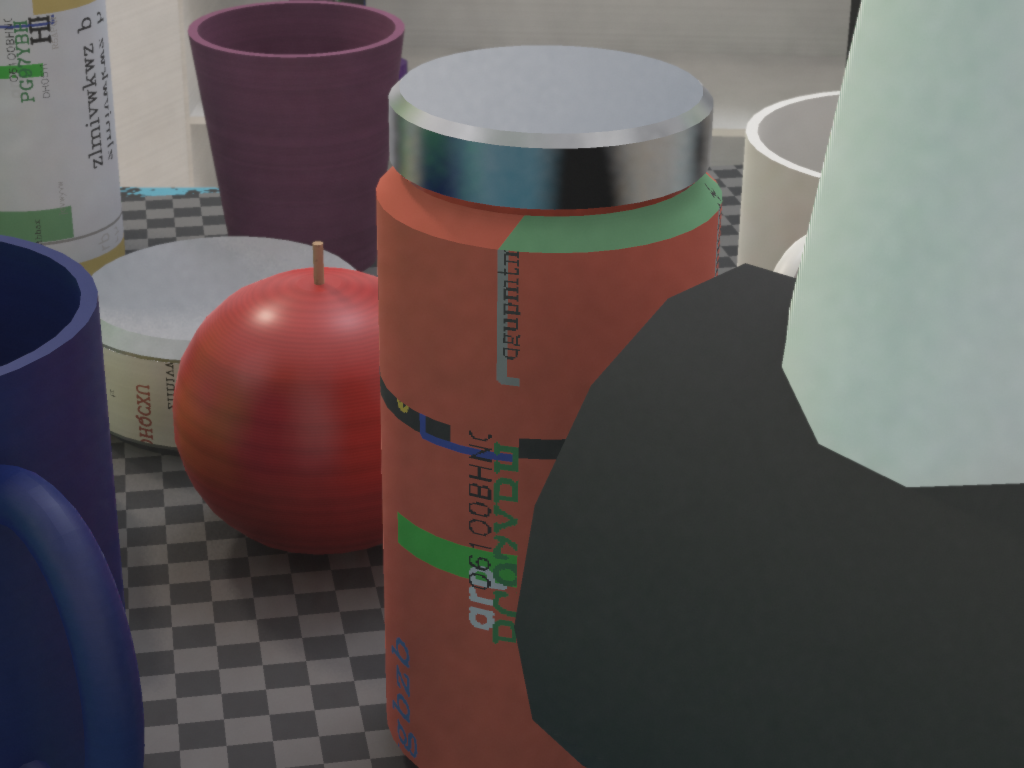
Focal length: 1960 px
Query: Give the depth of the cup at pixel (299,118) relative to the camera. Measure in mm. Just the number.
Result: 613
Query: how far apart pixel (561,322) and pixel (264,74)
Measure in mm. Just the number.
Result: 289
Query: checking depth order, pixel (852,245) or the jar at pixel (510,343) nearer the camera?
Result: pixel (852,245)
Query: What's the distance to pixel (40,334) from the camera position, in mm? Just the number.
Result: 384
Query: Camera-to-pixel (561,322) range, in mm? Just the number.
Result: 343
